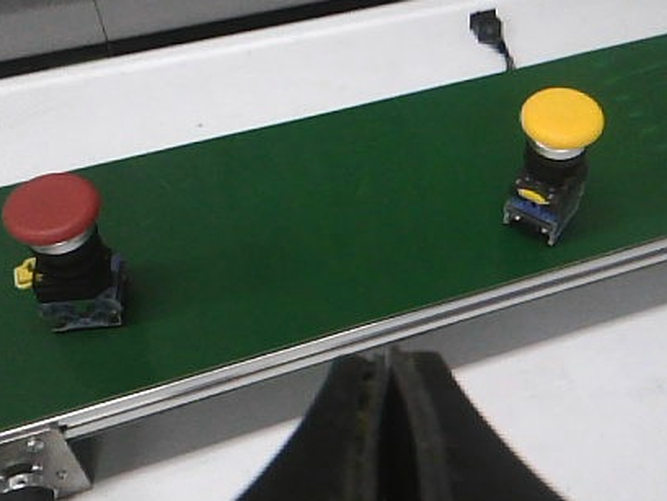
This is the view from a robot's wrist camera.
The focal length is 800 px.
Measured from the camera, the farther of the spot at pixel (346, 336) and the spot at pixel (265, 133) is the spot at pixel (265, 133).
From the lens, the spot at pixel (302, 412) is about seventeen inches away.
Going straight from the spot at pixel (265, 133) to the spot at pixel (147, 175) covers three inches.
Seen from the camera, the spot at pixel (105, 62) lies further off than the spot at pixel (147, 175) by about seven inches.
